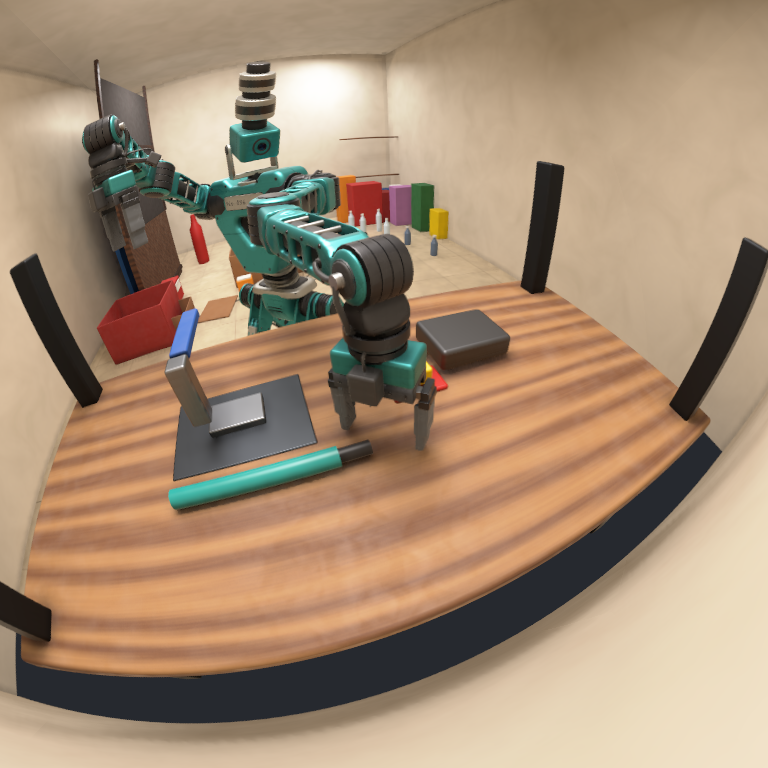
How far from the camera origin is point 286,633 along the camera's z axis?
0.26 metres

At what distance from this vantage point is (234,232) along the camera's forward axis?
0.84 metres

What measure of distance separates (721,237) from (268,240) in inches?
81.67

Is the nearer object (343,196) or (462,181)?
(462,181)

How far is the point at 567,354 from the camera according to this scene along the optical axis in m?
0.58

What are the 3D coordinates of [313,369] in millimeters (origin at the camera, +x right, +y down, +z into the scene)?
(-121, -25, 567)

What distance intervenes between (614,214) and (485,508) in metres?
2.25

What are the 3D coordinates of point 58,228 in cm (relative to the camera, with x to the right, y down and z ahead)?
(-272.9, -130.4, 164.7)

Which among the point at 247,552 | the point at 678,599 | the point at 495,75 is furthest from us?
the point at 495,75

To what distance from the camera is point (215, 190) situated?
0.77 m

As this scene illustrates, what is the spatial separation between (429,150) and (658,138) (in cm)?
293.4

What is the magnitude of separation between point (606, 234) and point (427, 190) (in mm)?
2517

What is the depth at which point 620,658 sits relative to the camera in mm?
107

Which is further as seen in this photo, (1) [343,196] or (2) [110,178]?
(1) [343,196]

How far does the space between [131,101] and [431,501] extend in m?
4.02

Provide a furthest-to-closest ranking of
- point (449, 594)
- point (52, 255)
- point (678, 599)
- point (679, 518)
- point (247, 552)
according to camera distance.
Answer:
1. point (52, 255)
2. point (679, 518)
3. point (247, 552)
4. point (449, 594)
5. point (678, 599)

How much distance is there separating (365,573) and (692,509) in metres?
0.70

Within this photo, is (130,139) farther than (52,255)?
No

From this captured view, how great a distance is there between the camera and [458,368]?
555mm

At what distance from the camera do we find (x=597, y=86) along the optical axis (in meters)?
1.24

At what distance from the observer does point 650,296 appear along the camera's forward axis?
1.58 meters

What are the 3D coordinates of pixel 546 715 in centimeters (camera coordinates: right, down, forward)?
(8.0, 16.2, 9.3)

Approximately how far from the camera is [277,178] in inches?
26.76
